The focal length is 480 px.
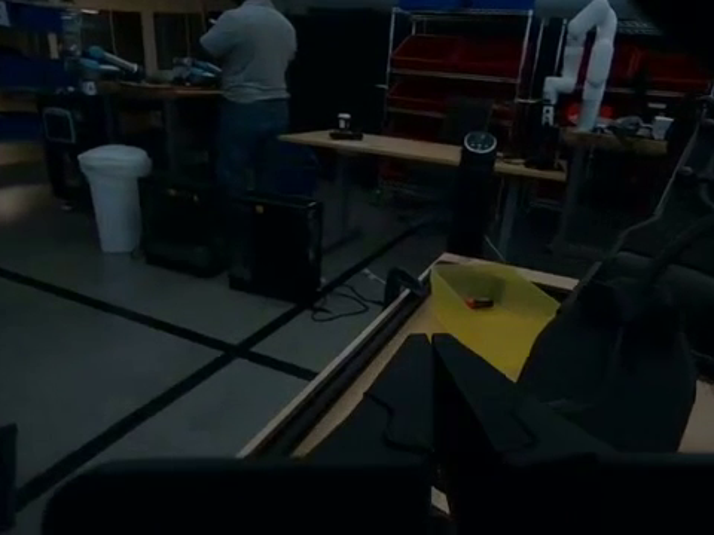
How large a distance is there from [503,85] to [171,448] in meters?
3.526

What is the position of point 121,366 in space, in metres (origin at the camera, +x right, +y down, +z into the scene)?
(-0.971, 0.409, 2.045)

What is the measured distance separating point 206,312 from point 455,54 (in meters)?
2.993

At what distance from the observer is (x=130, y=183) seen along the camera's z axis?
303.0 cm

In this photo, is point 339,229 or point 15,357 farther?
point 339,229

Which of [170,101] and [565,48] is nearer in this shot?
[565,48]

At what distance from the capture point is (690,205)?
0.292 metres

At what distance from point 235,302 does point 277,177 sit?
87.2cm

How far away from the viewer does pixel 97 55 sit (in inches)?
145.22

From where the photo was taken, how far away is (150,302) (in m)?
2.615

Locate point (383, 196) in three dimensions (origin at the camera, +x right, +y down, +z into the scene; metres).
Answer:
(0.270, -0.718, 4.912)

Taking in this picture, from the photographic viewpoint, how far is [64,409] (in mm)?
1783

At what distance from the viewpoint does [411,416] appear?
6.6cm

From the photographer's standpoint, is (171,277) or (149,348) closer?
(149,348)

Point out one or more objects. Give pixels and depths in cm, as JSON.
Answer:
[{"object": "yellow tray", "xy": [490, 303], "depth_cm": 71.5}]

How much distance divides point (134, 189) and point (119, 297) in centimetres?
78.2

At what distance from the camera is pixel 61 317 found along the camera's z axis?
2.416 m

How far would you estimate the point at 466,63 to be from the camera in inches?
156.59
